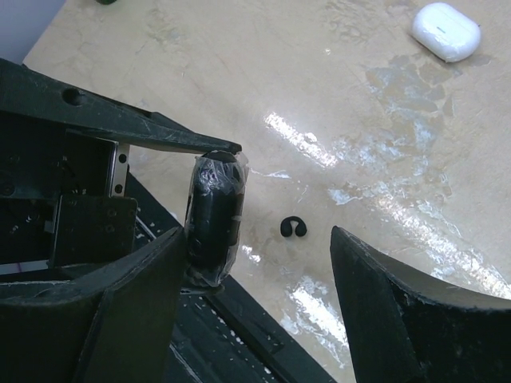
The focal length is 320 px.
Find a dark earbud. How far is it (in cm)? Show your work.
Pixel: (286, 229)
Edges: (280, 226), (306, 226)
Apparent span = 306 - 280 = 26 px
Real span ≈ 2.6 cm
Depth = focal length × real span / apparent span = 320 × 2.6 / 26 = 32.0 cm
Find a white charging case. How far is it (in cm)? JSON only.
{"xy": [441, 28], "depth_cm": 29.7}
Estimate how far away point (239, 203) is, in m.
0.151
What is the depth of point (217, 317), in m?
0.338
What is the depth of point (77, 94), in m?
0.144
